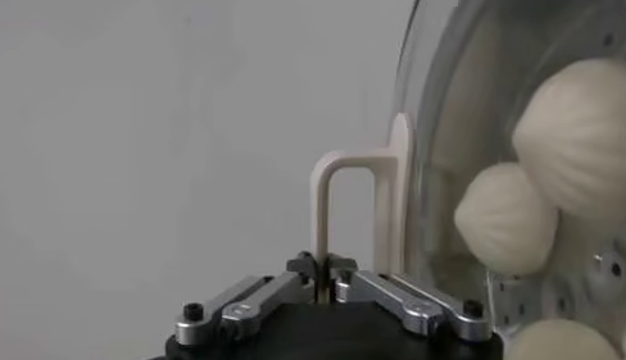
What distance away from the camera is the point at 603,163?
19.1cm

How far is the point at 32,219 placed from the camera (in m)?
0.529

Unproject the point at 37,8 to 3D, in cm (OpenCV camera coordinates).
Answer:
(-33.0, -20.6, 48.1)

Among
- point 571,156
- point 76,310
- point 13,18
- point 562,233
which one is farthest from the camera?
point 76,310

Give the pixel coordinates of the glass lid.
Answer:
[486, 118]

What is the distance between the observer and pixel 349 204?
0.538m

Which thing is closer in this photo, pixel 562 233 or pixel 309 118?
pixel 562 233

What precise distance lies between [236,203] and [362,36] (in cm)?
25.4

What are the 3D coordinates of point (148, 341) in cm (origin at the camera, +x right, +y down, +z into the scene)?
(-22.2, 21.7, 56.5)

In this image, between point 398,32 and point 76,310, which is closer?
point 398,32

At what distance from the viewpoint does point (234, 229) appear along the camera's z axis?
0.537 meters

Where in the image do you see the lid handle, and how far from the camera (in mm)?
(345,199), 537 mm

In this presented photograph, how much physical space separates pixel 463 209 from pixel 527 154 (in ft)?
0.224

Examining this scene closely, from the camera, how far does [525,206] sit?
267 mm

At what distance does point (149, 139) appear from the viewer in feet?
1.683

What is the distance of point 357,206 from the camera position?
0.539 metres

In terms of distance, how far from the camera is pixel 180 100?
502 mm

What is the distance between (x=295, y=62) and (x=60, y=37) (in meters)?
0.286

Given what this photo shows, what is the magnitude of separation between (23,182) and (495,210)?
1.788 feet
